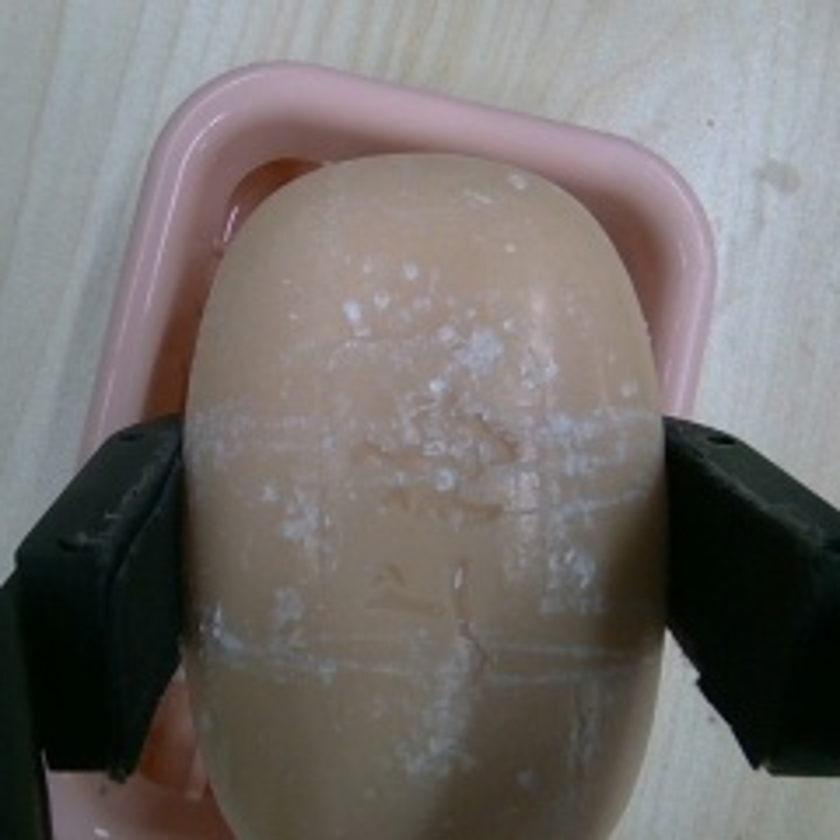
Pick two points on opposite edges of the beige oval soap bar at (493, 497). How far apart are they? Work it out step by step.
Real span ~ 5.0 cm
Edges: (190, 497), (663, 497)
Span in the image = 663 - 190 = 473 px
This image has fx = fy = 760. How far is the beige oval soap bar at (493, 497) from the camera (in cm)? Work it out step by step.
Depth = focal length * real span / span in the image = 760 * 5.0 / 473 = 8.0 cm
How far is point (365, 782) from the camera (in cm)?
7.2
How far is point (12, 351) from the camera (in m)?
0.138
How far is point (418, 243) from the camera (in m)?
0.077
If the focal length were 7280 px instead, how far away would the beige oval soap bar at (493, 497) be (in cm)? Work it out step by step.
Depth = focal length * real span / span in the image = 7280 * 5.0 / 473 = 77.0 cm
